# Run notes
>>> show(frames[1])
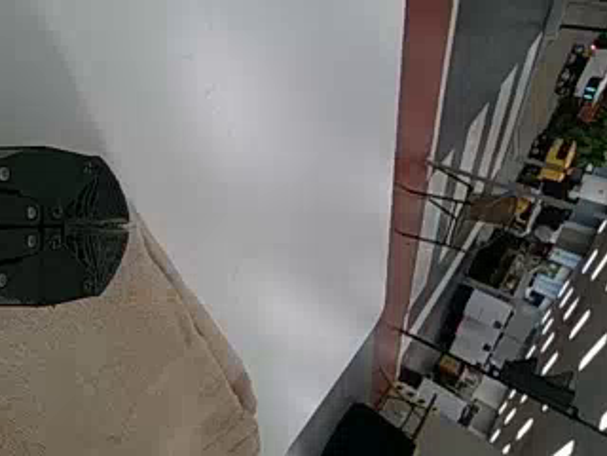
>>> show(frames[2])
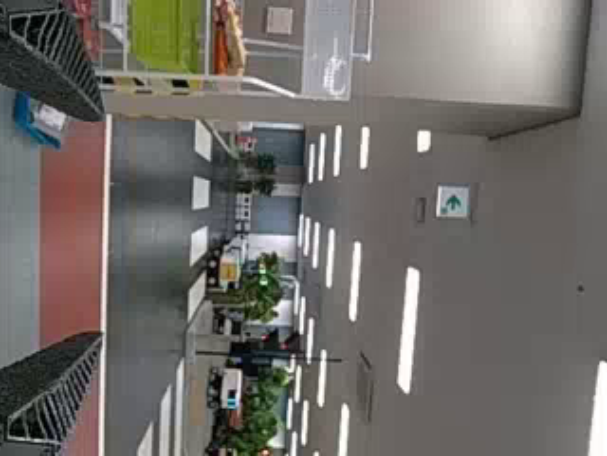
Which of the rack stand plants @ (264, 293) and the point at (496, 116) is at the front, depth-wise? the point at (496, 116)
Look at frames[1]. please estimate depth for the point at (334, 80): 38.0 cm
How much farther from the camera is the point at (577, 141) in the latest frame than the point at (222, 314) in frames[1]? 186.4 cm
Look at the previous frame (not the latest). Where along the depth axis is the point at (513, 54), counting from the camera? 457.7 cm
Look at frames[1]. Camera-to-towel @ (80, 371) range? 25.3 cm
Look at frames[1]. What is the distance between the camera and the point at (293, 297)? 48.4 cm
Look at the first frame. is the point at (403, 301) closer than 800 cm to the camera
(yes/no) yes
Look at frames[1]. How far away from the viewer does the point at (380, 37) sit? 41.9 cm
